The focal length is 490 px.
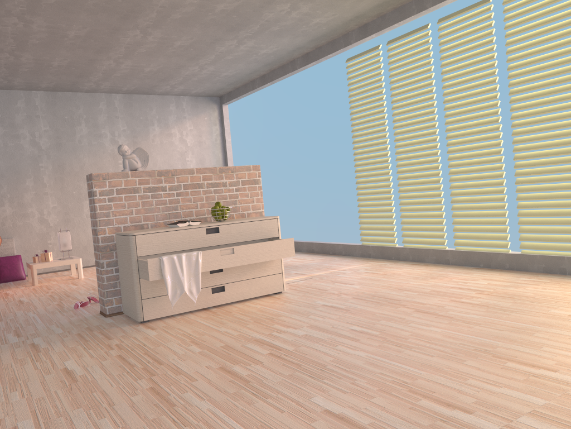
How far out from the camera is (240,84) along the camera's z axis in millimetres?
7345

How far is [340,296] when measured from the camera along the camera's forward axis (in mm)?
3626

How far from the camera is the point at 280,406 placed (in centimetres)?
182

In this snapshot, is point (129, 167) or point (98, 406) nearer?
point (98, 406)

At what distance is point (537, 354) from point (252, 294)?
211 cm

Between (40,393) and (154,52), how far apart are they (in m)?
4.19

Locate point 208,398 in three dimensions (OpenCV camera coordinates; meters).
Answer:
(-0.30, 0.73, 1.96)

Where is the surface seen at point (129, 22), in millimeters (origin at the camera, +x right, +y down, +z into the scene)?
(-1432, -1754, 4527)

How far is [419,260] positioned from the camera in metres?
4.85

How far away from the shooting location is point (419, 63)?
4670mm

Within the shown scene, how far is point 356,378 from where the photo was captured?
203 centimetres

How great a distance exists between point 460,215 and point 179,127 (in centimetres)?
485

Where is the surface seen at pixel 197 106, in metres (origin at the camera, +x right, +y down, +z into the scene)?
(-1.42, -1.73, 7.94)

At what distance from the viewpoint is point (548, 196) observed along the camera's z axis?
12.3 feet

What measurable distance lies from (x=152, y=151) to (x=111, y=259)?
4166 millimetres

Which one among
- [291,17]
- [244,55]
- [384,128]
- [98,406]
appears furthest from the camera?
[244,55]

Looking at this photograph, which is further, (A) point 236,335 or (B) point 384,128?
(B) point 384,128

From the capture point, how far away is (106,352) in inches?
107

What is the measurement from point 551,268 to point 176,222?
9.34 feet

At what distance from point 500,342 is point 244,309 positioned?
174cm

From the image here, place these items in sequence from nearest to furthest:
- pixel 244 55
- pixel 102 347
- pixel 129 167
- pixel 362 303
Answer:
pixel 102 347 → pixel 362 303 → pixel 129 167 → pixel 244 55

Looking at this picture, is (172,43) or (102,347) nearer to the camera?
(102,347)

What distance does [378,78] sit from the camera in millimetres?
5141
